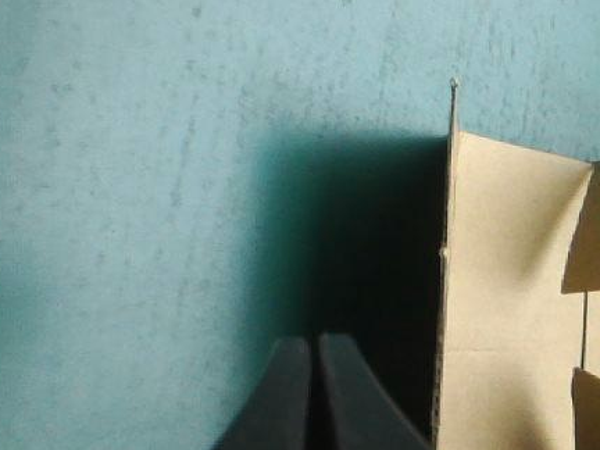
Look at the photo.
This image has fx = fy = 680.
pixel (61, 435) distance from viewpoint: 24cm.
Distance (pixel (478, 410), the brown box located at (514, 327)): 5cm.
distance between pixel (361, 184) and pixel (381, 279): 4cm.
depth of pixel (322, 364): 10cm.
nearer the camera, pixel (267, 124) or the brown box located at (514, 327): Pixel (267, 124).
